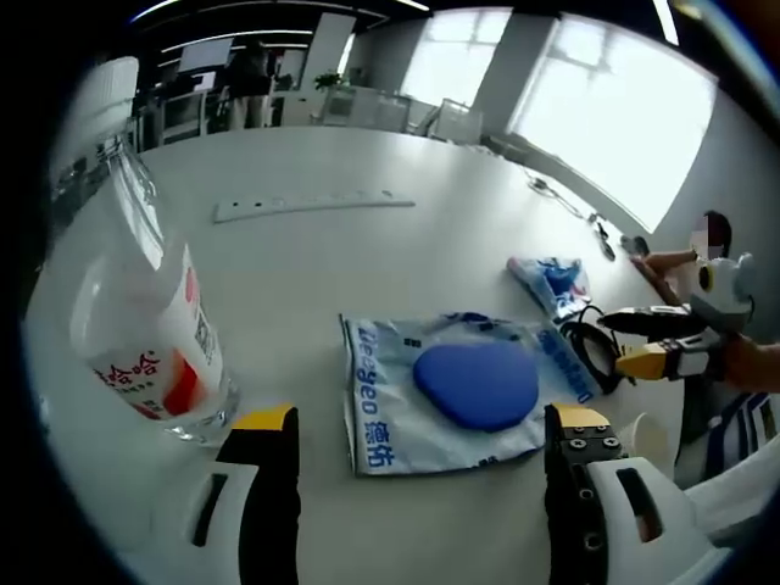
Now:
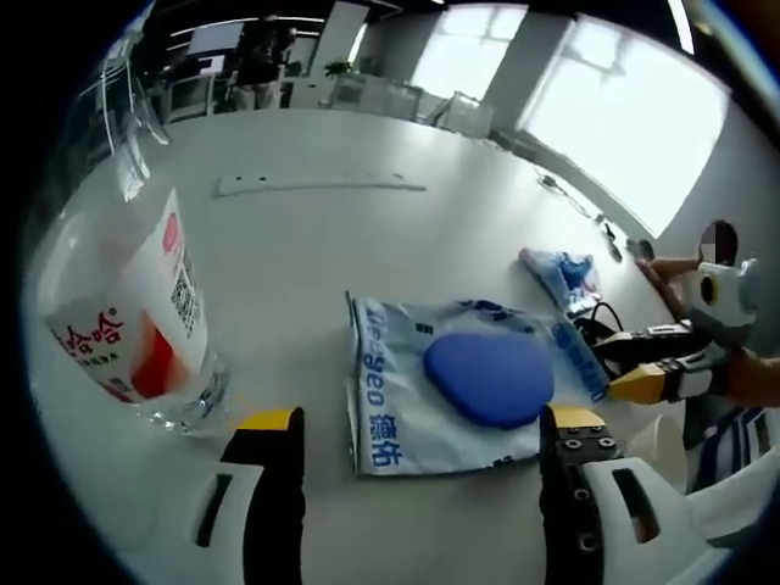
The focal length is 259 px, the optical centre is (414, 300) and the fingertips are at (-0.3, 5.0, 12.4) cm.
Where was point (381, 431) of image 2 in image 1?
[375, 436]
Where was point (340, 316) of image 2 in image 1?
[334, 336]
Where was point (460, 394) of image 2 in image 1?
[447, 401]
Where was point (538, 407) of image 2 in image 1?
[523, 410]
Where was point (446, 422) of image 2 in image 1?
[435, 427]
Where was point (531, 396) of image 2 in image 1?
[516, 401]
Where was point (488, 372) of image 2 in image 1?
[473, 380]
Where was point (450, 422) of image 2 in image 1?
[438, 427]
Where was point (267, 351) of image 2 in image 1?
[269, 367]
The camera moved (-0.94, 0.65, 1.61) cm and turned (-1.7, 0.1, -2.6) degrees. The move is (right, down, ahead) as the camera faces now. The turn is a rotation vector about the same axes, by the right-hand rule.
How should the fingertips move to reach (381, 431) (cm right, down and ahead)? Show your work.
Same point in image 1: (375, 436)
Lens distortion: too large to triangulate
Estimated depth ~ 11.7 cm
Right of the camera ~ -1.6 cm
Down from the camera ~ 6.6 cm
From the fingertips = (right, down, depth) - fingertips = (-1.6, 6.6, 11.7) - (-0.3, 5.0, 12.4) = (-1.3, 1.6, -0.7) cm
Is that point where the fingertips would close? maybe
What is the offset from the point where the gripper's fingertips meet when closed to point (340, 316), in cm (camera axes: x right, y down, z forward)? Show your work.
Same point in image 1: (334, 336)
Lens distortion: small
With the camera's turn undone = (334, 336) rotated by (1.7, -0.1, 2.6) degrees = (332, 325)
Parallax in y = 325 - 316 = 9 px, too small to triangulate
Estimated depth ~ 16.9 cm
Right of the camera = (x - centre x) * depth / focal length = (340 - 414) * 16.9 / 259 = -4.8 cm
Down from the camera = (y - centre y) * depth / focal length = (316 - 300) * 16.9 / 259 = 1.0 cm
From the fingertips = (right, down, depth) - fingertips = (-4.8, 1.0, 16.9) - (-0.3, 5.0, 12.4) = (-4.5, -4.0, 4.5) cm
Is that point where the fingertips would close? no
